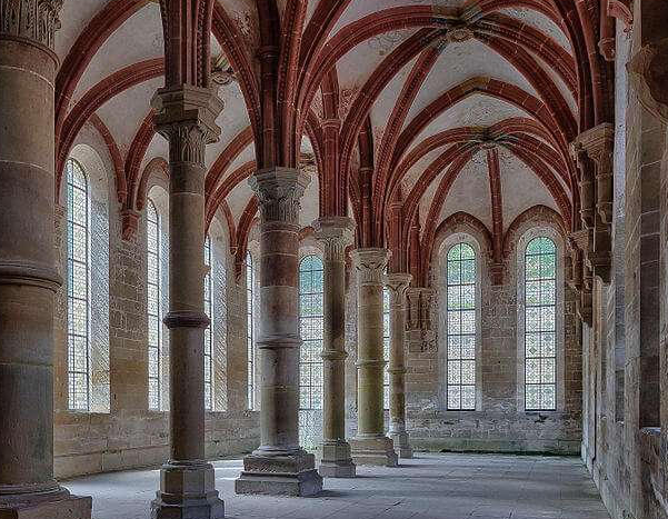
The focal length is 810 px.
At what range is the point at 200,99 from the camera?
9.51 m

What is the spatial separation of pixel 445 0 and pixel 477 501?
8.99 meters

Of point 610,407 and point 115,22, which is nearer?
point 610,407

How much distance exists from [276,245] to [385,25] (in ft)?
17.3

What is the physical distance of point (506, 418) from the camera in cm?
2483

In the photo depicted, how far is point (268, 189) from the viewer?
12.0 meters

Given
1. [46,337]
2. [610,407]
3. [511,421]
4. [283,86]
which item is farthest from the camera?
[511,421]

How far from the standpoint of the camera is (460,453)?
2369cm

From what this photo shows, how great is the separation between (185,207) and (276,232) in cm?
269

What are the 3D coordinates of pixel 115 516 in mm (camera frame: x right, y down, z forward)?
(-2567, 3011, 9311)

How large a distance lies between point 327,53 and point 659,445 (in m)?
10.3

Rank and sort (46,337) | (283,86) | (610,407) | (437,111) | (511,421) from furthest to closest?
(511,421), (437,111), (283,86), (610,407), (46,337)

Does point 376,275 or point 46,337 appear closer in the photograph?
point 46,337

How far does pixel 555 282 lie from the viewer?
25.3 metres

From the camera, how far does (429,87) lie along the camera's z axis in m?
18.5

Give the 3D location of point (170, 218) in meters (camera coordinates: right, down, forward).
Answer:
(-1.95, -0.49, 9.57)

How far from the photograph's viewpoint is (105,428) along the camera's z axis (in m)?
16.3

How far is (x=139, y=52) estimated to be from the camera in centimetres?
1559

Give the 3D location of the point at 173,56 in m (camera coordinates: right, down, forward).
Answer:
(-1.89, -2.39, 9.51)

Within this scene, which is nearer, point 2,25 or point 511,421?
point 2,25

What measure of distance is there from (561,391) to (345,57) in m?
13.5

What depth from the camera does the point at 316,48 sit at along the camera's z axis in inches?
501

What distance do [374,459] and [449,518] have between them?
304 inches
